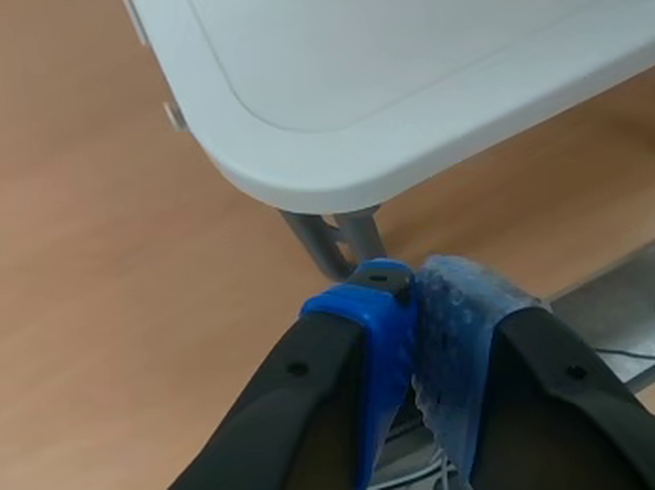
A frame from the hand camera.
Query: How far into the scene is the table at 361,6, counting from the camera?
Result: 0.290 m.
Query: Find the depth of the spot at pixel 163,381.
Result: 0.497 m.
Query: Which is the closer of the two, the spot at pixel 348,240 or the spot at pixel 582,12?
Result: The spot at pixel 582,12.
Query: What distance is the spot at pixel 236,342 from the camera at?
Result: 0.497 m.
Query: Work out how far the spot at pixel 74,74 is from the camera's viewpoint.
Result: 0.581 m.
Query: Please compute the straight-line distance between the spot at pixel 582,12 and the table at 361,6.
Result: 0.083 m.
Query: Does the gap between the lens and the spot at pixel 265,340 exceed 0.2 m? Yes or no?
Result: Yes.
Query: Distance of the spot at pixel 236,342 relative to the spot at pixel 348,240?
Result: 0.159 m.
